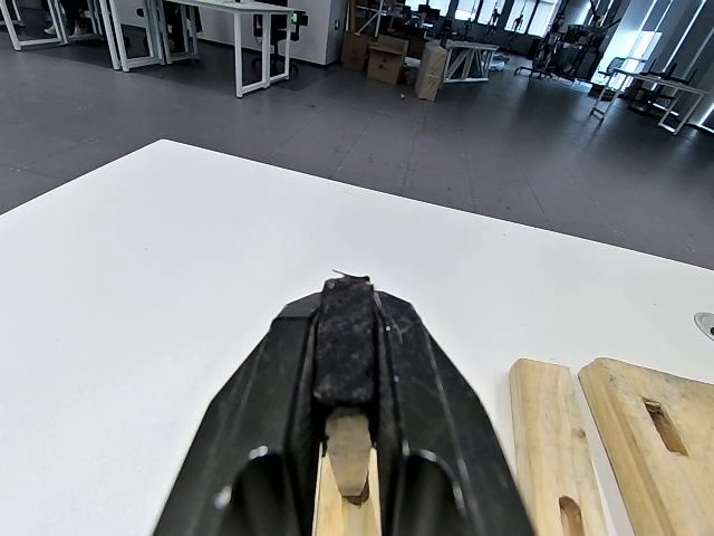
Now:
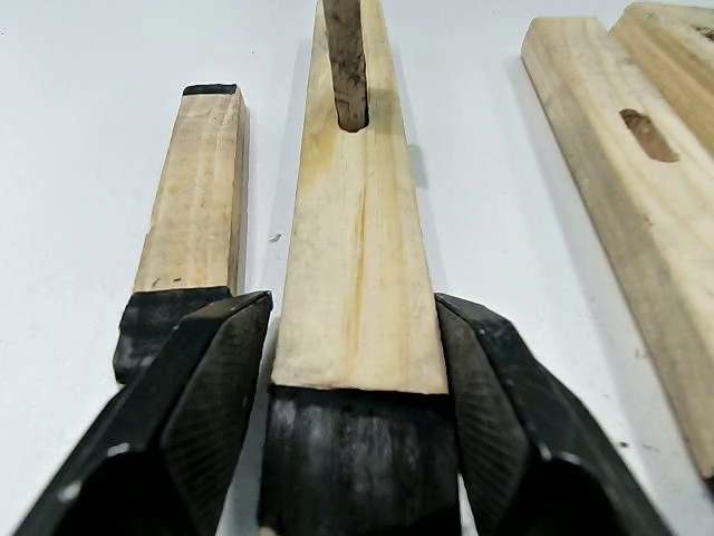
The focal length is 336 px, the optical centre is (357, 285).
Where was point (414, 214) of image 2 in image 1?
out of view
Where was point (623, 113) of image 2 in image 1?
[562, 499]
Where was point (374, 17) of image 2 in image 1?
hidden
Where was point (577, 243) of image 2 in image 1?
out of view
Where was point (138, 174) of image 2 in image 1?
hidden
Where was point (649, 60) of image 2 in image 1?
[605, 419]
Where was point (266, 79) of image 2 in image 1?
hidden
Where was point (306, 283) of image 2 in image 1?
out of view
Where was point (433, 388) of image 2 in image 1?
out of view
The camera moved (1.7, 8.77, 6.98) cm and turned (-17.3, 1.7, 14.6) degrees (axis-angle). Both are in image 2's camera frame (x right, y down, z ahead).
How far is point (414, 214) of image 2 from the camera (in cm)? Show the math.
Match in image 1: out of view, so can't triangulate
Depth ~ 10.2 cm
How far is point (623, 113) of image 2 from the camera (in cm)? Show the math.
Match in image 1: (562, 499)
Lens distortion: small
With the camera's turn undone = (562, 499) rotated by (17.3, -1.7, -14.6) degrees = (557, 327)
Disparity in y = 327 - 113 = 214 px
Pixels from centre = 327 - 285 = 42 px
Depth = (focal length * move down - pixels from centre * move ahead) / disparity = (336 * 8.77 - 42 * 6.98) / 214 = (2946.72 - 293.16) / 214 = 2653.56 / 214 = 12.4 cm
